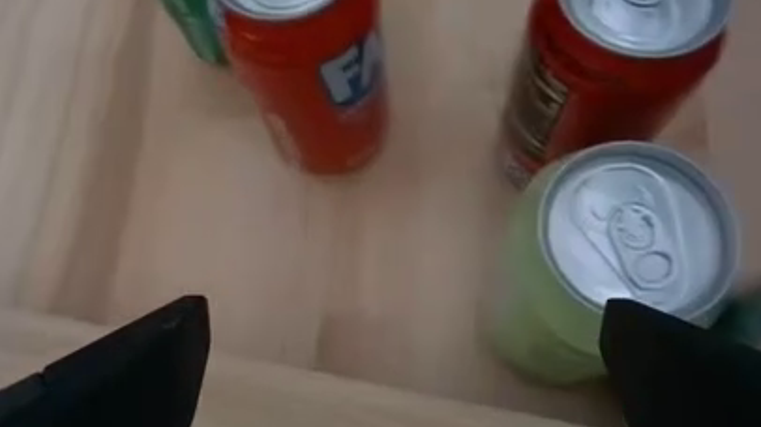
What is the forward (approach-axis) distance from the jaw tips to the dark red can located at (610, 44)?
about 10.2 cm
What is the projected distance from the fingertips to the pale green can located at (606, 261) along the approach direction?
about 5.9 cm
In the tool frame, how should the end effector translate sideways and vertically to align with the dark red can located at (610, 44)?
6.9 cm right; 4.4 cm up
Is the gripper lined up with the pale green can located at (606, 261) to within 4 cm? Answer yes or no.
no
